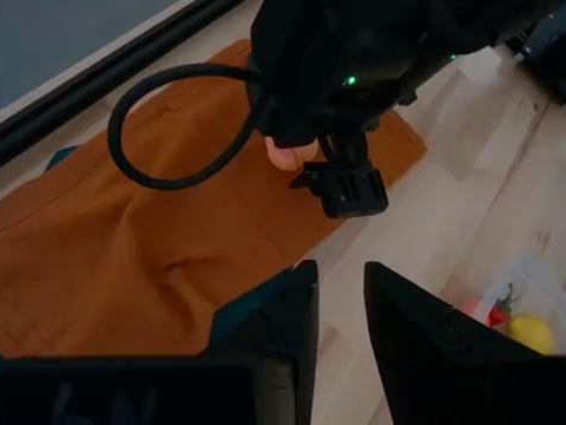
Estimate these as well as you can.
How far does the point at (x=499, y=347) lie from the point of view of this shot?
5.8 cm.
Say the depth of the point at (x=329, y=378).
34.7 cm.
depth of the point at (x=509, y=67)
55.4 cm.
Give me the depth of the point at (x=294, y=289).
8.5 cm.
Find the depth of the point at (x=54, y=201).
32.5 cm.
Is the point at (x=111, y=61) at less than 50 cm from the camera? (yes/no)
Yes.
Checking: how far is the point at (x=366, y=327) from my camera right now?
37.2 cm.
Not the pixel distance, the real one: how far is the point at (x=509, y=67) from the point at (x=294, y=289)?
62.6 cm.
